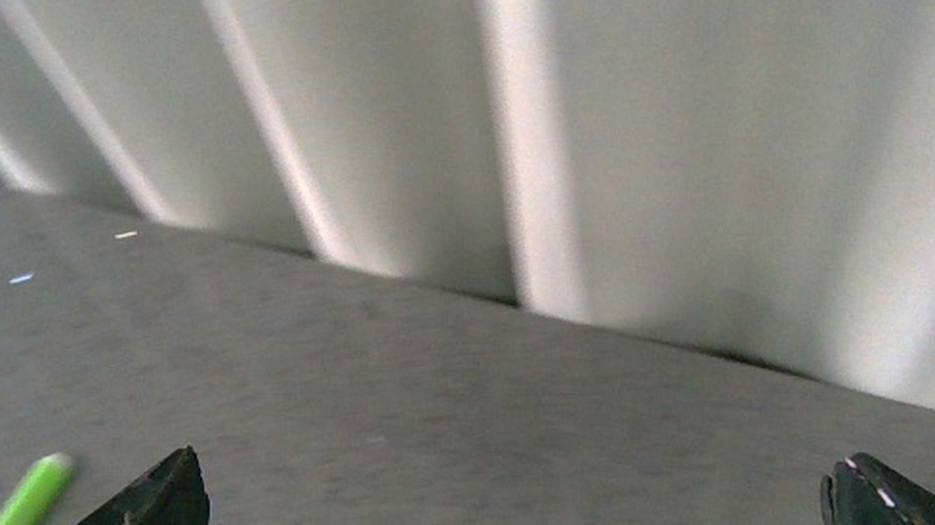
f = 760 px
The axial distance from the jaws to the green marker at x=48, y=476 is 225 mm.
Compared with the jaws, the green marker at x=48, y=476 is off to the left.
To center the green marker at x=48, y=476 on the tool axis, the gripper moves 218 mm left and 210 mm down.
